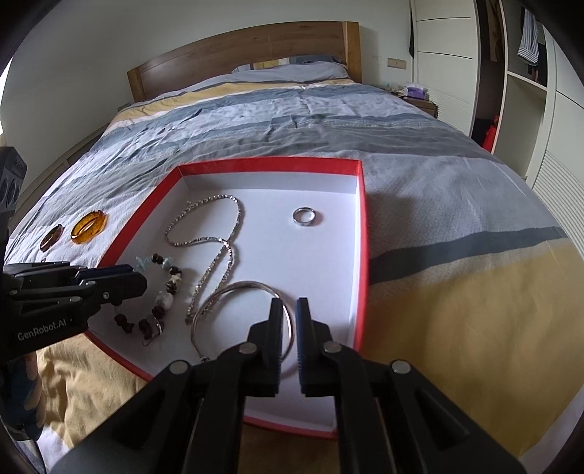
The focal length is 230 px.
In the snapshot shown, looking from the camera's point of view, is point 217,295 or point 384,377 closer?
point 384,377

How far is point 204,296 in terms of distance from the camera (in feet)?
0.520

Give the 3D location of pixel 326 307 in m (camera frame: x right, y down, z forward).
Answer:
(0.025, 0.041, 0.142)

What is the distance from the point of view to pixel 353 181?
0.200m

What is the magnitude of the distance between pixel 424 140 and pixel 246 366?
1.428 ft

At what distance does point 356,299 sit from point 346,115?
0.489 metres

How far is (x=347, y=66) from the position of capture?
1.196m

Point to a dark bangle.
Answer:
[51, 237]

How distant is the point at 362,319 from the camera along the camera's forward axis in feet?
0.315

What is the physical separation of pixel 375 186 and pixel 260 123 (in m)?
0.358

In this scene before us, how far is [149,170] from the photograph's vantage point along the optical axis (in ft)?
1.174

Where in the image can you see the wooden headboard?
(241, 47)

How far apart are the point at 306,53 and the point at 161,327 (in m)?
1.763

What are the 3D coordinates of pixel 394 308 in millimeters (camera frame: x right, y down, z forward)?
(67, 40, 127)

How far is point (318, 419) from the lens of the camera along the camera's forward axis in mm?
94

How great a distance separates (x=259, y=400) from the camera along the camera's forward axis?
106mm

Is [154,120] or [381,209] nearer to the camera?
[381,209]

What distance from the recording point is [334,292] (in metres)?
0.149

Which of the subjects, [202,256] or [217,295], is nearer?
[217,295]
